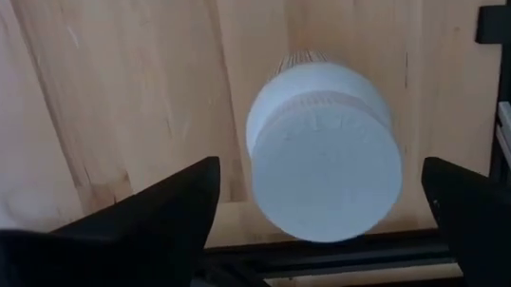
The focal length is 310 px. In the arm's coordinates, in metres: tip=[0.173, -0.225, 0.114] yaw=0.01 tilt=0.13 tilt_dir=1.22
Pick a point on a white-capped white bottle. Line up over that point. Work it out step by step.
White-capped white bottle: at (324, 163)
Where the gripper would land: (326, 172)
Offset right in the picture ≈ -0.002 m
Offset up in the picture ≈ 0.007 m
Picture right, in the arm's axes = (cos(yaw), sin(yaw)) = (cos(0.01), sin(0.01)) = (1.000, 0.010)
Picture up, in the arm's axes = (-sin(yaw), cos(yaw)) = (-0.010, 1.000)
Move = offset right · picture right + offset up · picture up = -0.002 · (1.000, 0.010) + 0.007 · (-0.010, 1.000) = (-0.002, 0.007) m
New position = tip + move = (0.173, -0.225) + (-0.002, 0.007) = (0.171, -0.218) m
Length of the move = √((-0.002)² + 0.007²) = 0.007 m
Already lined up (within 0.02 m)? 0.007 < 0.02, so yes
